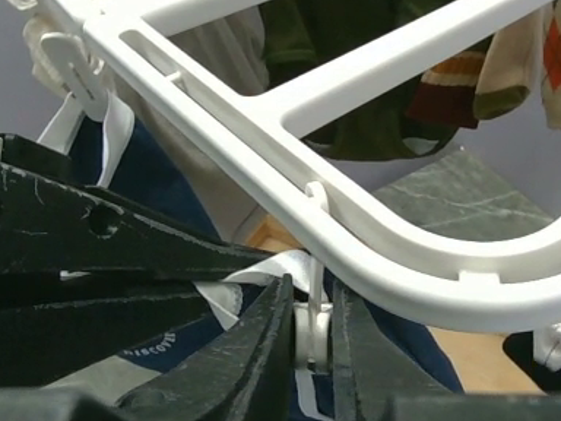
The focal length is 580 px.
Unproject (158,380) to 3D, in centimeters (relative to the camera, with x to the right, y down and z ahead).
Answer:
(-1.8, 2.5, 8.6)

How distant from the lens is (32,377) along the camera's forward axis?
123mm

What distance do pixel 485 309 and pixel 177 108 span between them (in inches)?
3.71

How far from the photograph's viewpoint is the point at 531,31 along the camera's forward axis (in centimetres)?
42.1

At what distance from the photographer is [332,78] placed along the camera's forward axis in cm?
17.3

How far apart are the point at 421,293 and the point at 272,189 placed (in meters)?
0.045

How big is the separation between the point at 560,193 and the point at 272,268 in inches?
26.02

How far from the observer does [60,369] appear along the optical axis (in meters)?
0.130

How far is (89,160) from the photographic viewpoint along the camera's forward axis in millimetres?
248

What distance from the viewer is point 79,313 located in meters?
0.133

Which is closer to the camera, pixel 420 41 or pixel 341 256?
pixel 341 256

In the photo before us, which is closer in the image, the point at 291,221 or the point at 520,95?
the point at 291,221

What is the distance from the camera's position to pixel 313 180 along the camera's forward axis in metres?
0.141

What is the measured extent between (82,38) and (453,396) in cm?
18.5

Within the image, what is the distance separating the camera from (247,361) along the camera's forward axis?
9.2 centimetres

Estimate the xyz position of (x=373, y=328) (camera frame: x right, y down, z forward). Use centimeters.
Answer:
(1.7, 2.2, 10.6)

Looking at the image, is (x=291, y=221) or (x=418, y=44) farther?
(x=418, y=44)
